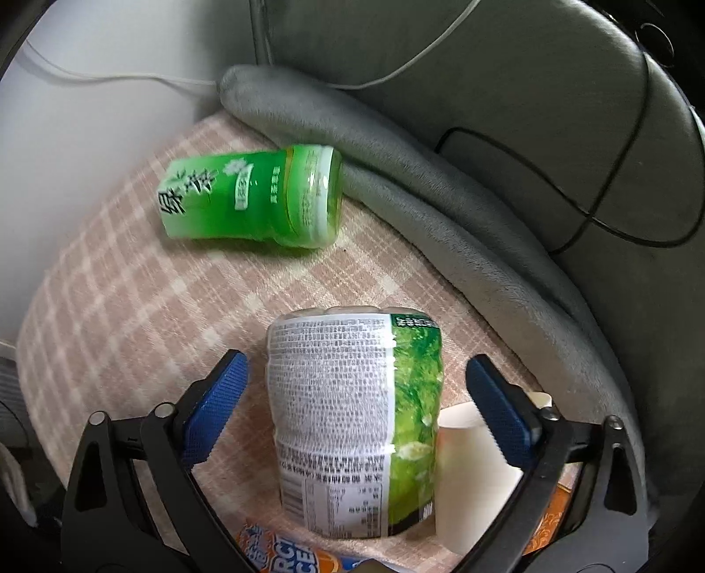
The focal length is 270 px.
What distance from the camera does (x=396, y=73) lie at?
147 millimetres

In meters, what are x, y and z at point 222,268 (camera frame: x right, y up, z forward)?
(-0.088, 0.007, 0.165)

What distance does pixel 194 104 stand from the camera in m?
0.245

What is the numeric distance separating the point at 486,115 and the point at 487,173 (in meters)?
0.041

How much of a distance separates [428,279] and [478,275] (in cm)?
3.5

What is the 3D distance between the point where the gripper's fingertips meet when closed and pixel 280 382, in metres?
0.049

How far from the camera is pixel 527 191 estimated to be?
136mm

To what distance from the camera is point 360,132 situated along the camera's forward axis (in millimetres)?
162

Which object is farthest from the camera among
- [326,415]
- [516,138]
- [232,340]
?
[232,340]

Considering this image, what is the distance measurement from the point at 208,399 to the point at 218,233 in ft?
0.326

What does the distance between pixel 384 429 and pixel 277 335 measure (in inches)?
1.98

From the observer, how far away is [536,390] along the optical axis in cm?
15.5

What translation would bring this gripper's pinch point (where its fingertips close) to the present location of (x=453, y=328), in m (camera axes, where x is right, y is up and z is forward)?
(0.063, 0.004, 0.039)

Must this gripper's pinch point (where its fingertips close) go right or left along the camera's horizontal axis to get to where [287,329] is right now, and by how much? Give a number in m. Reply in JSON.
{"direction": "left", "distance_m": 0.025}

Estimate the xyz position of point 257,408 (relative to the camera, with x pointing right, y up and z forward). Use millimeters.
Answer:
(-57, -76, 140)

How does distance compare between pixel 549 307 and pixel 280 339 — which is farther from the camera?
pixel 549 307

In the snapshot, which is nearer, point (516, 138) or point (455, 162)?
point (516, 138)

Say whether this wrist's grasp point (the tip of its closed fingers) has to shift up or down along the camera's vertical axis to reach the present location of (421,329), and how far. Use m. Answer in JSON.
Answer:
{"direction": "up", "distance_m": 0.020}

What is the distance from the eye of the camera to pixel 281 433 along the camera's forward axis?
0.280 feet

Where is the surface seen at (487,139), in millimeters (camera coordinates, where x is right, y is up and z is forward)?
(81, 85, 135)

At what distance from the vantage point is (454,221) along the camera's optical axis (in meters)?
0.161

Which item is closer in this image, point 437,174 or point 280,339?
point 280,339

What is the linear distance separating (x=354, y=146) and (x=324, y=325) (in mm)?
128

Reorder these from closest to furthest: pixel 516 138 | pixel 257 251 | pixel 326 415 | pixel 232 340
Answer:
1. pixel 326 415
2. pixel 516 138
3. pixel 232 340
4. pixel 257 251

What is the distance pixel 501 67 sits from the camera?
3.70 inches

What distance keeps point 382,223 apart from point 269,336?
0.118m

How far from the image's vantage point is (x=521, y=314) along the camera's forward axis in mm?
145
